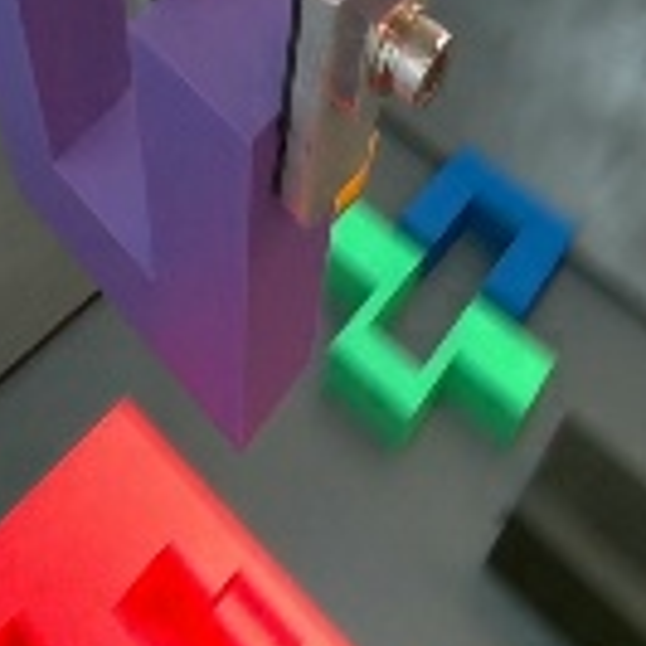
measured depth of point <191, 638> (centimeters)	39.3
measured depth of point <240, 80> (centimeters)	13.0
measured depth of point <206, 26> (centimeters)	13.5
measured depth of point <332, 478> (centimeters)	48.1
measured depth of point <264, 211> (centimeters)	14.4
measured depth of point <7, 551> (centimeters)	35.2
